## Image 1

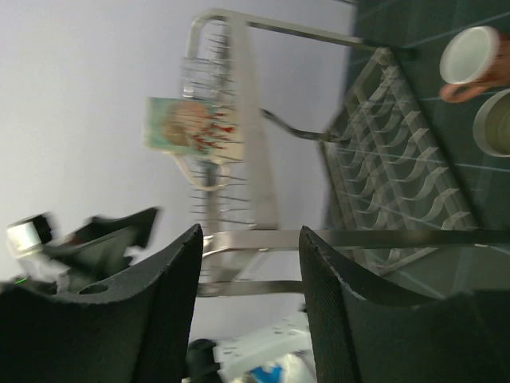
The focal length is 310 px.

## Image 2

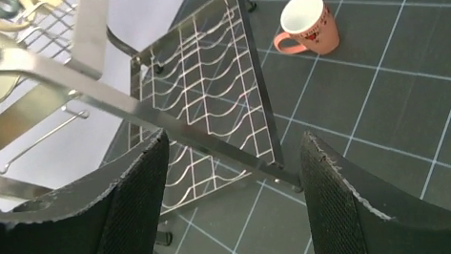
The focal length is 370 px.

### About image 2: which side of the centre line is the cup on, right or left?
right

